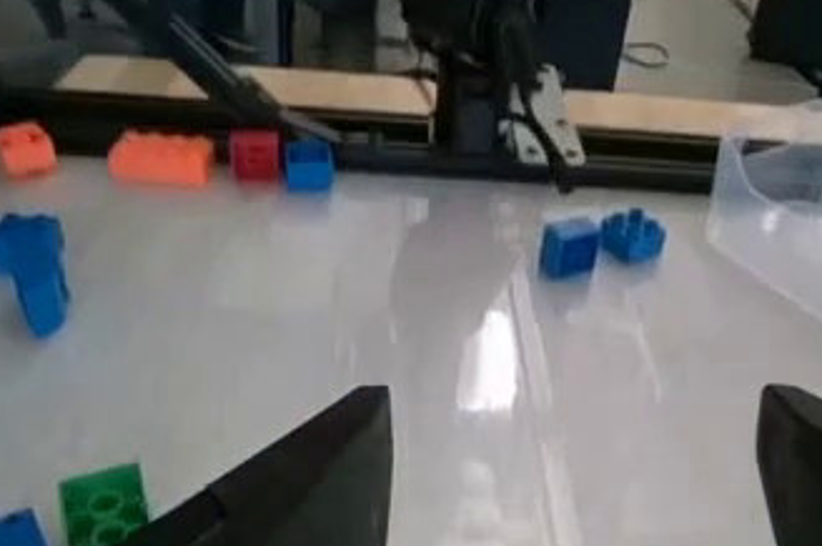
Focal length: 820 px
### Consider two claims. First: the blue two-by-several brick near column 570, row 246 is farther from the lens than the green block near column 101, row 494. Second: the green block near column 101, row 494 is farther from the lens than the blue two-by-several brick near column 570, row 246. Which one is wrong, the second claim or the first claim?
the second claim

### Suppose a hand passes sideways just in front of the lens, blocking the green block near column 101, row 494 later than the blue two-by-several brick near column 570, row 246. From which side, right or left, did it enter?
right

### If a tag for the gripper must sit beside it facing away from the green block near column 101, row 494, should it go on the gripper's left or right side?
right

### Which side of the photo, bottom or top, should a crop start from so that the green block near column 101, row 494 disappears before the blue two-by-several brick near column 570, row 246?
bottom

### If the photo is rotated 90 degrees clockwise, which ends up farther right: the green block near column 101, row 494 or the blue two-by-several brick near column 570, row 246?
the blue two-by-several brick

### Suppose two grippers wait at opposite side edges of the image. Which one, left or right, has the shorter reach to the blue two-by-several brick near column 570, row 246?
right

